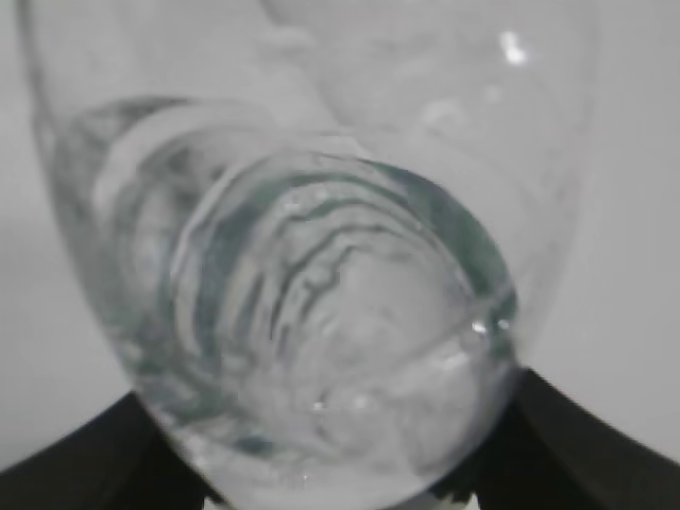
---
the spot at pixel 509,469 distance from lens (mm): 87
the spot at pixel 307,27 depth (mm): 339
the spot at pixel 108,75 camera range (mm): 303
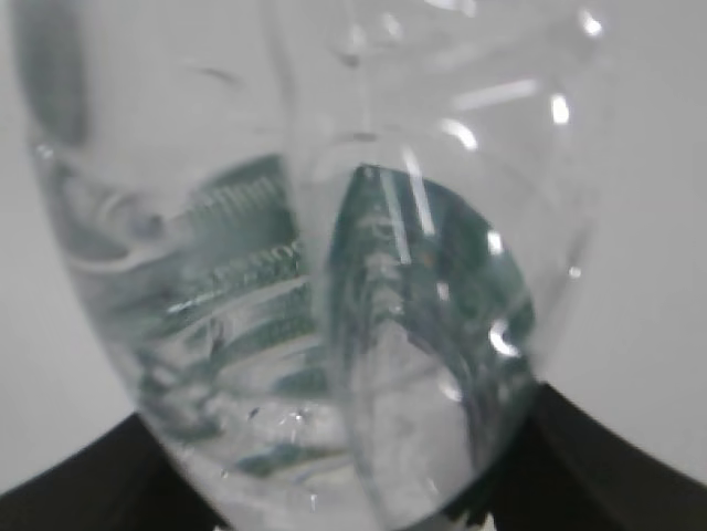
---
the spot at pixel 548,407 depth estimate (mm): 89
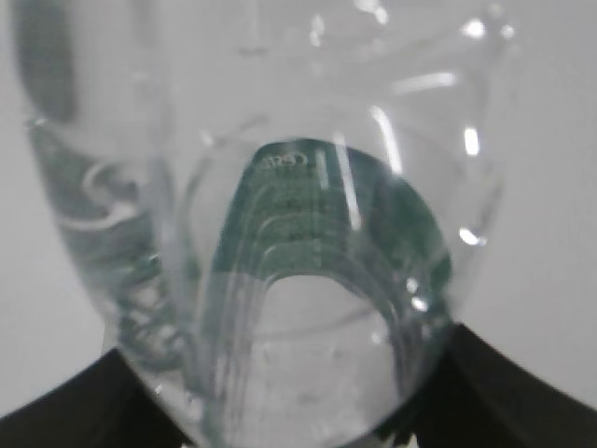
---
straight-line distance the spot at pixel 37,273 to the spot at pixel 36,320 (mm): 38
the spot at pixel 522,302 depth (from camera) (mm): 259
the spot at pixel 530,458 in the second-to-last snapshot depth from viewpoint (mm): 84
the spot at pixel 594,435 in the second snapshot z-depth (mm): 81
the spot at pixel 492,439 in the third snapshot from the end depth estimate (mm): 95
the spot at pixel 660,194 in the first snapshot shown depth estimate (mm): 369
